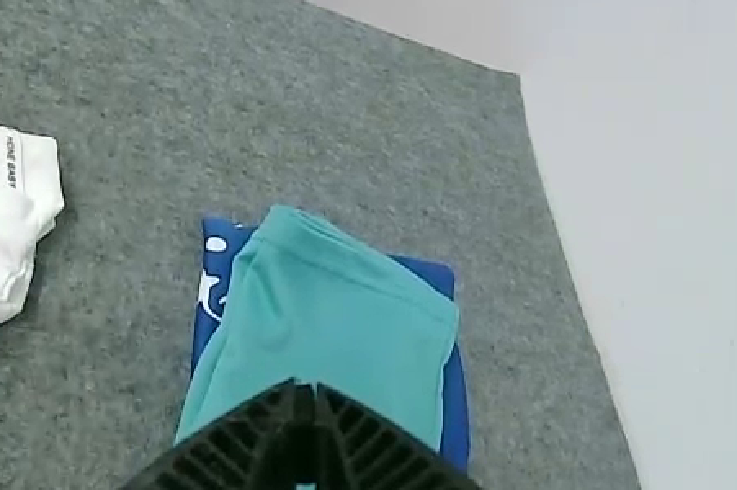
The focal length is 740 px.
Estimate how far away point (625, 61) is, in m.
0.632
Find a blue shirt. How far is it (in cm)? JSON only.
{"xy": [451, 386], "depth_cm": 47.5}
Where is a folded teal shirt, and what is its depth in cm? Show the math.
Position in the image: (334, 330)
Edges: (221, 322), (448, 356)
Size in the image = sqrt((448 - 221)**2 + (356 - 322)**2) = 230 px
Real size ~ 13.9 cm
Depth = focal length * real size / size in the image = 740 * 13.9 / 230 = 44.7 cm
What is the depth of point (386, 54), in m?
0.641
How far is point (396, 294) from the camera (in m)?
0.442
